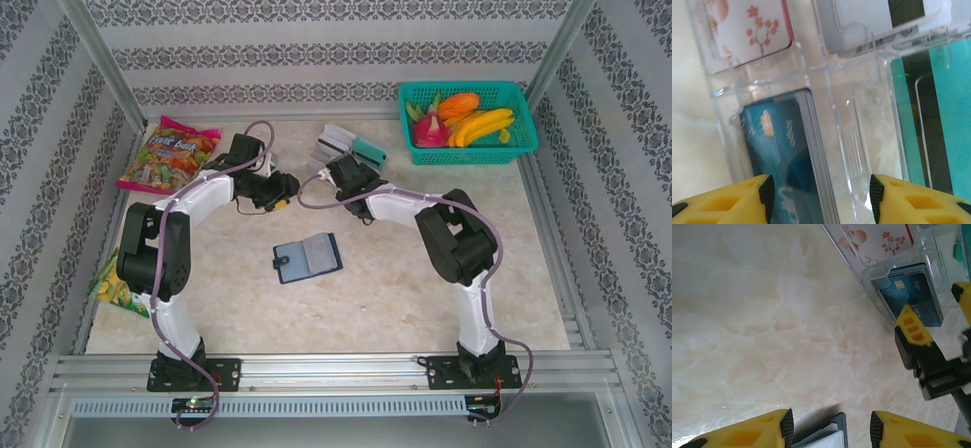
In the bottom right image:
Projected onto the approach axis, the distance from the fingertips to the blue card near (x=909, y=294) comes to 5.5 inches.
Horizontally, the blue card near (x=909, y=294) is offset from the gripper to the right.
